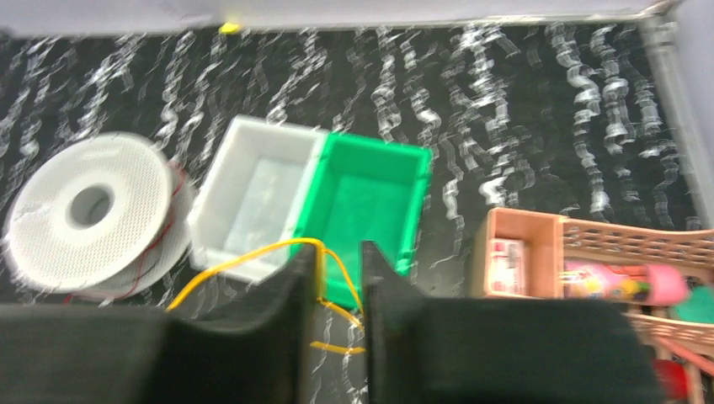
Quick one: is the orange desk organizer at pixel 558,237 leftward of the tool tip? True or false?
False.
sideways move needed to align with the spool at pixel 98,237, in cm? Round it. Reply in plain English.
To line the gripper up with the spool at pixel 98,237, it needs to move 28 centimetres to the left.
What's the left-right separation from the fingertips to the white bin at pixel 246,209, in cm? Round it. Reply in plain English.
I need to move sideways to line up with the white bin at pixel 246,209, and the move is 14 centimetres to the left.
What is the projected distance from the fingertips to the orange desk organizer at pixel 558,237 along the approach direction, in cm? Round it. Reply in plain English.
The axial distance from the jaws to the orange desk organizer at pixel 558,237 is 11 centimetres.
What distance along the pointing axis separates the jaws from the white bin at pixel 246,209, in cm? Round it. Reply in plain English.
Along the tool axis, the white bin at pixel 246,209 sits beyond the tool tip by 22 centimetres.
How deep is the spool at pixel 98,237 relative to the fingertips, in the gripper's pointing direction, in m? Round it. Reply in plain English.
In the gripper's forward direction, the gap from the tips to the spool at pixel 98,237 measures 0.16 metres.
